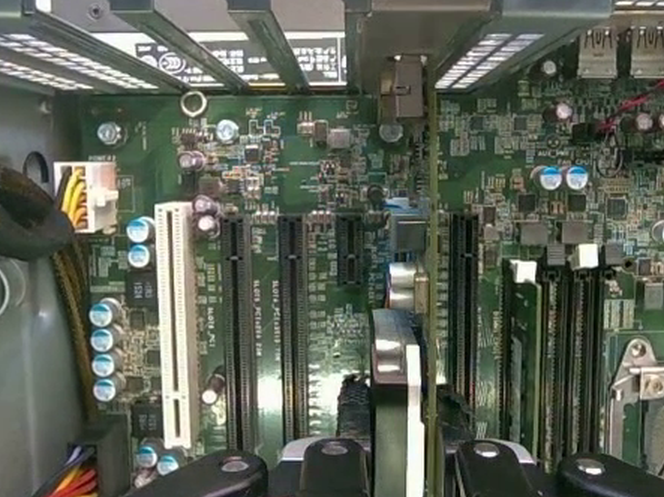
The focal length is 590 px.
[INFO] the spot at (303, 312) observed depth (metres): 0.22
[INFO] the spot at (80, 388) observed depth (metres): 0.22
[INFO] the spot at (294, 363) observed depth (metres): 0.22
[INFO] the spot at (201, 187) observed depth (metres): 0.21
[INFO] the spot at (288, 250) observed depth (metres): 0.21
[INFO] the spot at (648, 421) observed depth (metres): 0.22
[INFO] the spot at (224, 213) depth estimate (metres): 0.21
